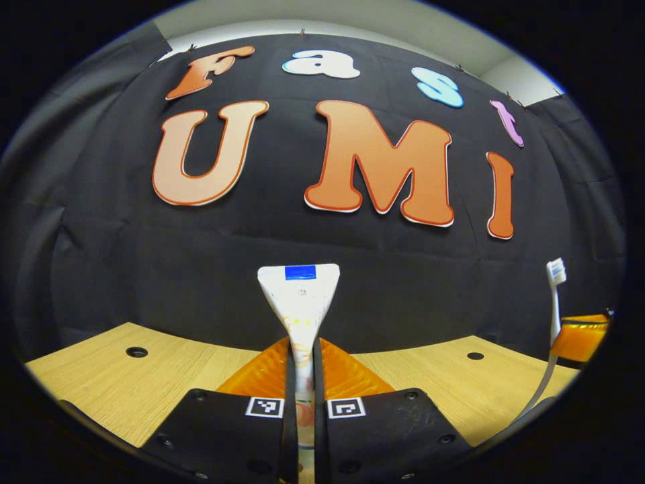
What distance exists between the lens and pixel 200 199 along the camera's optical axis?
42.0 centimetres

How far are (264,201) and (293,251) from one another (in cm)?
13.6

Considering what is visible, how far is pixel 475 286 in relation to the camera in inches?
17.81

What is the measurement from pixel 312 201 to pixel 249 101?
0.367 m

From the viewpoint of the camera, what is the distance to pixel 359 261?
460mm

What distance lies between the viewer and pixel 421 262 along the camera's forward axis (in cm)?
47.2

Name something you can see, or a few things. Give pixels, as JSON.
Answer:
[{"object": "toothbrush", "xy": [555, 296]}, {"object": "white toothpaste tube", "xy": [300, 299]}, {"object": "light wooden table", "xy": [125, 383]}]

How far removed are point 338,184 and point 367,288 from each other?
266mm

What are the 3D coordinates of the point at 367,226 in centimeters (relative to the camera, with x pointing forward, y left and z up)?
(45.6, -9.7, 3.9)

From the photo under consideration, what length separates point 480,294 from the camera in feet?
1.490

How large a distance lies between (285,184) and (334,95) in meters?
0.329

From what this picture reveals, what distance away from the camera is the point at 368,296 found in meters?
0.466

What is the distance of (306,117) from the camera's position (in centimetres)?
44.0

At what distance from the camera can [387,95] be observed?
18.01 inches

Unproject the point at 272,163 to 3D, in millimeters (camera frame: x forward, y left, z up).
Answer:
(435, 106, 197)
